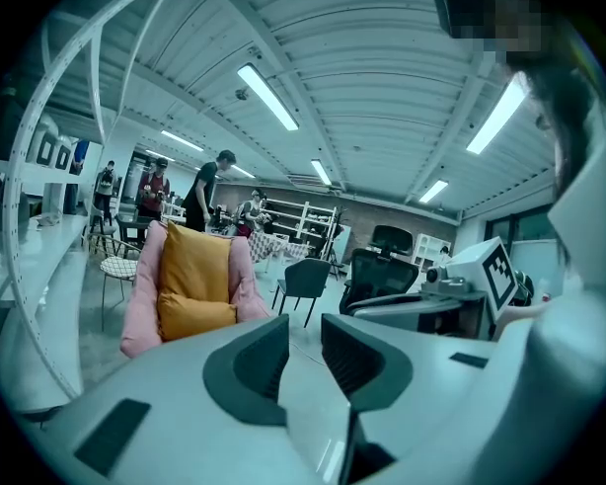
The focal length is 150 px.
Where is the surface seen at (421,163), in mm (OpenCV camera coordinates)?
(2252, -1493, 2172)

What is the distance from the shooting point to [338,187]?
449.8 centimetres

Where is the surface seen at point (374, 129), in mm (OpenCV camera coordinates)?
(1135, -1784, 1886)

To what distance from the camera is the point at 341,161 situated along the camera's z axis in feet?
10.60

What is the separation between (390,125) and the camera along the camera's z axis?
1.67m

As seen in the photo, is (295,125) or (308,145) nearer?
(295,125)

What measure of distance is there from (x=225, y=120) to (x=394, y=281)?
3.89 m

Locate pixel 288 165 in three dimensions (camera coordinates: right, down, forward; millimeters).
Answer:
(-443, -2396, 4294)

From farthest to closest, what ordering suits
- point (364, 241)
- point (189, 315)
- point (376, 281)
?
point (364, 241) > point (376, 281) > point (189, 315)

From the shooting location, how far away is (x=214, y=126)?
266.3cm

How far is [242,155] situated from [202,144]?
1.36 meters

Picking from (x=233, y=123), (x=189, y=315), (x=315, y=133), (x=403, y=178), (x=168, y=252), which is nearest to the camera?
(x=189, y=315)

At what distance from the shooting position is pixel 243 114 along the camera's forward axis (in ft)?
7.14

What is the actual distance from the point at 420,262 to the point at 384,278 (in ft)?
12.70

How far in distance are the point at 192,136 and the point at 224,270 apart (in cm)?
484.9

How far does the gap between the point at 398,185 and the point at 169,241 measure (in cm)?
450.5

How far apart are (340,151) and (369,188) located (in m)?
1.91

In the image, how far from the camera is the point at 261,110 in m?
2.03

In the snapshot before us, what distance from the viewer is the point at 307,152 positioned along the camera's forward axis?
3268 millimetres

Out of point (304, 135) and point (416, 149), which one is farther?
point (304, 135)

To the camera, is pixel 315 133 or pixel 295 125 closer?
pixel 295 125

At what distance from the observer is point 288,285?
1.29 meters

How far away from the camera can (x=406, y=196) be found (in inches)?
147.81
